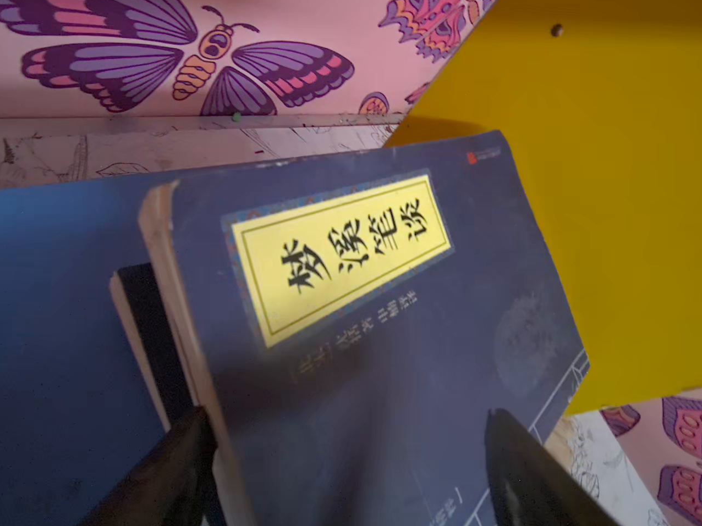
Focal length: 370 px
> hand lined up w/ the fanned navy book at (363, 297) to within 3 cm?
yes
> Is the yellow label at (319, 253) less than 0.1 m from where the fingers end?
yes
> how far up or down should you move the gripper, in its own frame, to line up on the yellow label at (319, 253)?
up 1.1 in
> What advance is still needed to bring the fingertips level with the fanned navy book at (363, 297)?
1.4 in
